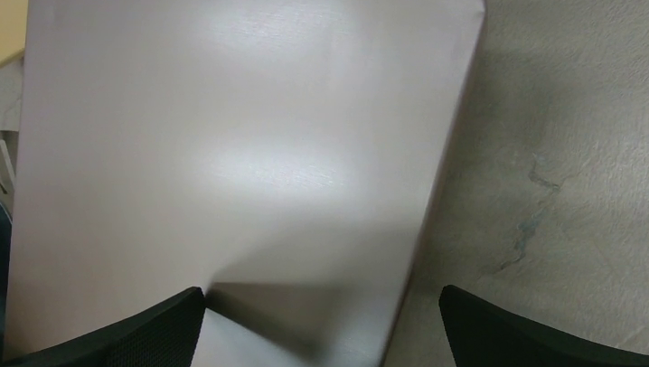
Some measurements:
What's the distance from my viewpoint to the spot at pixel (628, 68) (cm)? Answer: 13.7 centimetres
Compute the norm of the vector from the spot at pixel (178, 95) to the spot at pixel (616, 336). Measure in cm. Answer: 18.7 centimetres
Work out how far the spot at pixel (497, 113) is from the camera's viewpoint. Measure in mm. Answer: 159 millimetres
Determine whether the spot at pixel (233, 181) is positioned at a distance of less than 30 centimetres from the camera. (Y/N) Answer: Y
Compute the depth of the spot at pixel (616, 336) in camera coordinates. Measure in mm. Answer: 143 millimetres
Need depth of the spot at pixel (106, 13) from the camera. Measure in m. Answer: 0.155 metres
